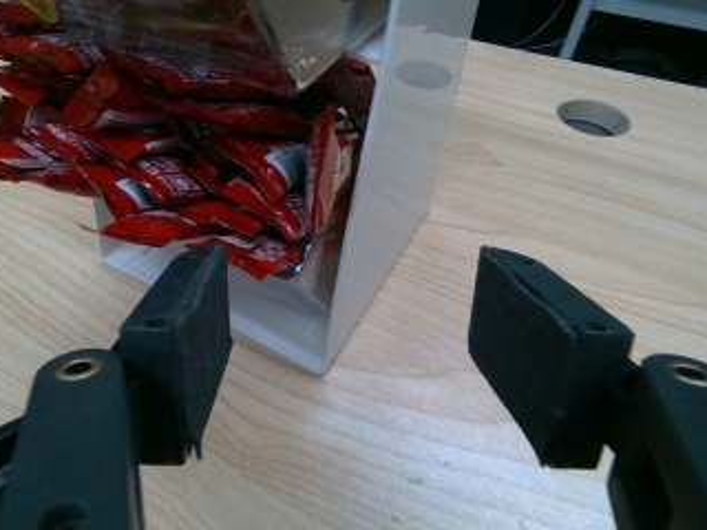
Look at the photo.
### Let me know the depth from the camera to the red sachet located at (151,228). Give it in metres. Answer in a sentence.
The red sachet located at (151,228) sits 0.140 m from the camera.

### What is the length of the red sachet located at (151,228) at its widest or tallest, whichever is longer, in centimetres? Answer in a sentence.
A ruler laid along the red sachet located at (151,228) would read about 2.9 cm.

